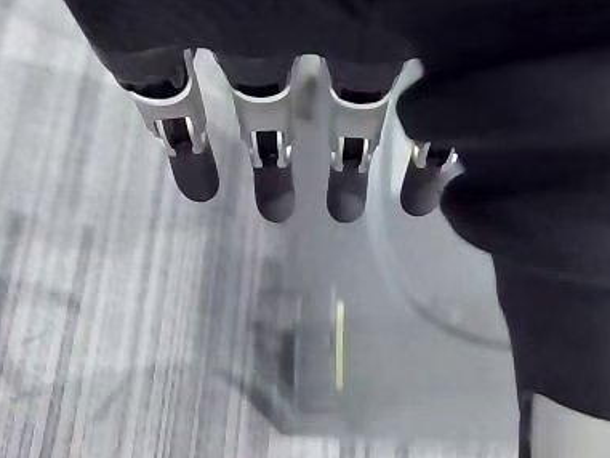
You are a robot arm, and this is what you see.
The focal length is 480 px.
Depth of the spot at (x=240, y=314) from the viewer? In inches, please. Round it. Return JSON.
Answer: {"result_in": 23}
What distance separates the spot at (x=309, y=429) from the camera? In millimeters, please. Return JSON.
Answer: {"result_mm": 564}
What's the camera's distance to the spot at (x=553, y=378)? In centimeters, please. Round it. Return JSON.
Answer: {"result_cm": 7}
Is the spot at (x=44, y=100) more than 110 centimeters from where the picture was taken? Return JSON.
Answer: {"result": false}
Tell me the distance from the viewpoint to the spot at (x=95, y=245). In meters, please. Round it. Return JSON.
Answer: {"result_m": 0.57}
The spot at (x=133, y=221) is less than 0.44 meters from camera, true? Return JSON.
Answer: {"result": false}
